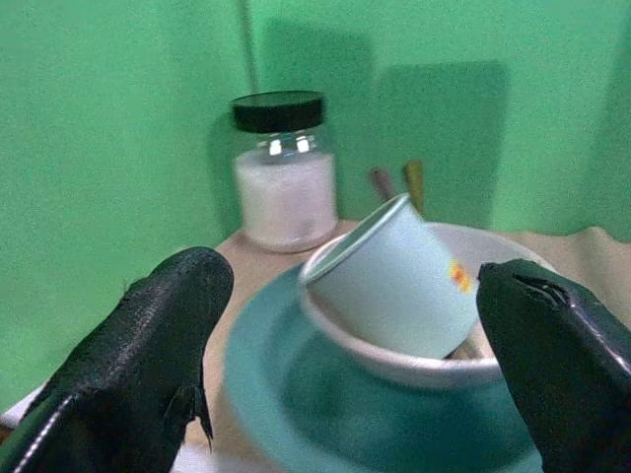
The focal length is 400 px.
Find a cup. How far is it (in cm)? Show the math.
Location: (388, 283)
Edges: (347, 330), (447, 250)
Apparent size = √((447 - 347)² + (330 - 250)²) = 128 px
Actual size ≈ 7.4 cm
Depth = focal length · actual size / apparent size = 400 · 7.4 / 128 = 23.1 cm
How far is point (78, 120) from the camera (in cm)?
29.7
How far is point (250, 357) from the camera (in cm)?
26.0
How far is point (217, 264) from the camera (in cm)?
9.5
